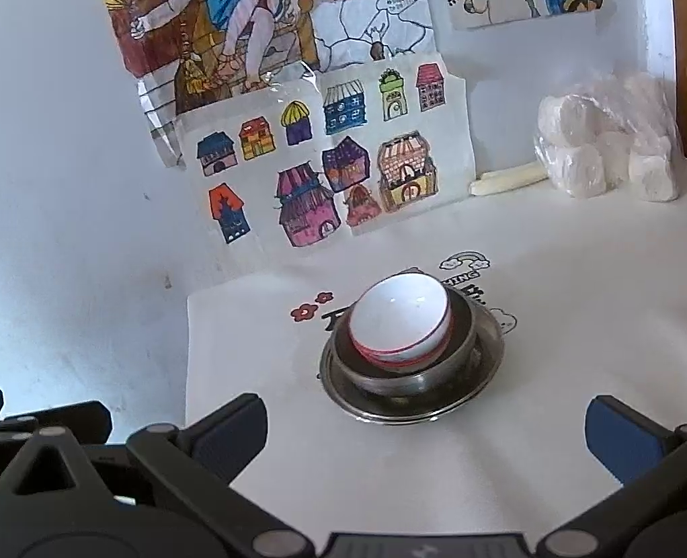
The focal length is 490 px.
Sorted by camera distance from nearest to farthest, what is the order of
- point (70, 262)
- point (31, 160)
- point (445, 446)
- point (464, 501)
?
point (464, 501) < point (445, 446) < point (31, 160) < point (70, 262)

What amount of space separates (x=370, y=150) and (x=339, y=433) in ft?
1.251

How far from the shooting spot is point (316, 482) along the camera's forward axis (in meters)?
0.390

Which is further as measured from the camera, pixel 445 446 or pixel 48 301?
pixel 48 301

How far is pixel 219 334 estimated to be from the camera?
601mm

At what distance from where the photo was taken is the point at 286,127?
0.610 meters

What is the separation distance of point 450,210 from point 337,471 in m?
0.424

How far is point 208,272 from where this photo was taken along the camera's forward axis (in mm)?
689

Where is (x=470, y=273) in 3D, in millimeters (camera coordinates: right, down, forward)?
(146, -6, 559)

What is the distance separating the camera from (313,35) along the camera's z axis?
55.8cm

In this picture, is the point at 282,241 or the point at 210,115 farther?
the point at 282,241

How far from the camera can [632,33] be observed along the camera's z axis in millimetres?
610

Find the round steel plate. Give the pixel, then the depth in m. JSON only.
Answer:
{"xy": [400, 412], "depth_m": 0.389}

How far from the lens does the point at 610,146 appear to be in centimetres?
57.1

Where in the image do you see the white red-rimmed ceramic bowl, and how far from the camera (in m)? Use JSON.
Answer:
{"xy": [402, 323], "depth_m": 0.415}

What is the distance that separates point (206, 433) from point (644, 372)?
397 mm

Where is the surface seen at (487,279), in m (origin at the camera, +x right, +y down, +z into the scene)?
(0.162, 0.001, 0.541)

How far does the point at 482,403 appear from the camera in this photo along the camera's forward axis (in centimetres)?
40.5

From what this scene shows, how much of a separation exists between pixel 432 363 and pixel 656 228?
0.364 meters

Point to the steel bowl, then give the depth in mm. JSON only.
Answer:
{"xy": [414, 380], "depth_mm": 383}
